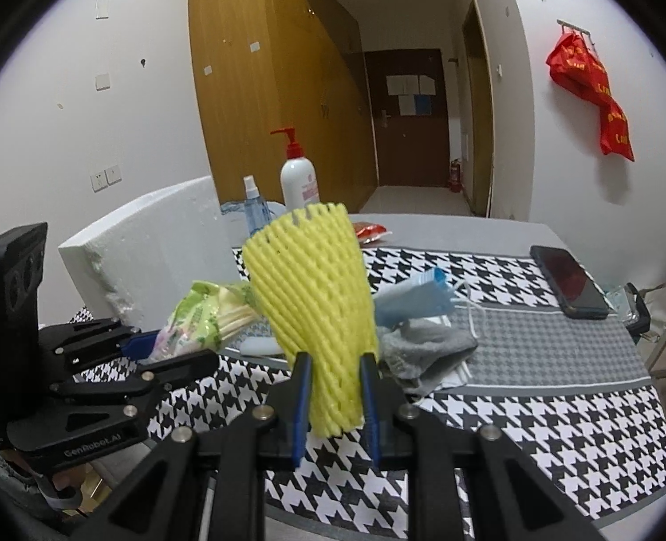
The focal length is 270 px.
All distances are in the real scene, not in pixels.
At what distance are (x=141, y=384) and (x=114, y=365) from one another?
243 millimetres

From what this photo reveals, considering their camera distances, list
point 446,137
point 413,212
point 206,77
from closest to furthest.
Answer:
point 206,77 → point 413,212 → point 446,137

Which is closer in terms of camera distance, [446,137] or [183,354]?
[183,354]

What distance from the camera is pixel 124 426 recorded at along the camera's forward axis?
79 mm

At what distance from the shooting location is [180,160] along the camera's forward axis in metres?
1.35

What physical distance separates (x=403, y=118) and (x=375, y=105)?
1.387 ft

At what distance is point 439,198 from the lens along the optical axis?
3.12 m

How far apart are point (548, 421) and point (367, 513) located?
0.499 feet

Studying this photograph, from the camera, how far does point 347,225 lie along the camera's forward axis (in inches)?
5.60

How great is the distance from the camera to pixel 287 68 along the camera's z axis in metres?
1.28

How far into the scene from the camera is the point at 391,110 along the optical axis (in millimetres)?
3217

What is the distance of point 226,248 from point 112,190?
1.20 m

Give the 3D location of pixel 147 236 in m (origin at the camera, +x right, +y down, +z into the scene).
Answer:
(-0.176, -0.036, 0.215)

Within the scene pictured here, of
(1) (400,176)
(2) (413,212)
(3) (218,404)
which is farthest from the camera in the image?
(1) (400,176)

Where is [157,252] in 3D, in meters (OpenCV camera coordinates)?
(-0.173, -0.021, 0.227)

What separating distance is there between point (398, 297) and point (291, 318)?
112 millimetres

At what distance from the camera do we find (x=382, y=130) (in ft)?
11.18

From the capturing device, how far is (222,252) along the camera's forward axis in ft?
1.05

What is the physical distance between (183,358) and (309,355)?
8.1cm

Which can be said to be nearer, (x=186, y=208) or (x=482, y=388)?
(x=482, y=388)

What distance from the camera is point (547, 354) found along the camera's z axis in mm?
190

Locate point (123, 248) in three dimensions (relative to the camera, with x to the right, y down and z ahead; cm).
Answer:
(-18.7, -2.4, 18.9)

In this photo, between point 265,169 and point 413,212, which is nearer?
point 265,169
